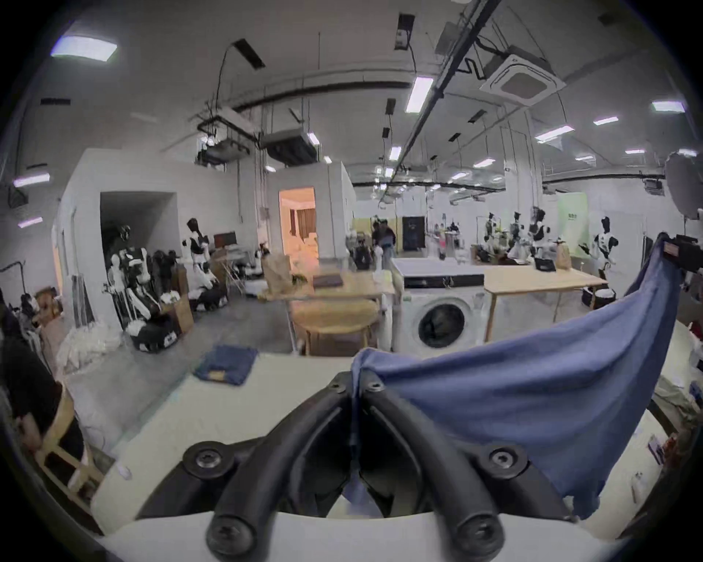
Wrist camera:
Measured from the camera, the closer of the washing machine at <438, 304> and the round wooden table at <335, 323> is the washing machine.
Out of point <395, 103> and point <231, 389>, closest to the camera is point <231, 389>.
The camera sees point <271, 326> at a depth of 250 cm.
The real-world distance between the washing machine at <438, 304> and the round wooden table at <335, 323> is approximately 78 cm.
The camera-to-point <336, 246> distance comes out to 614 cm.
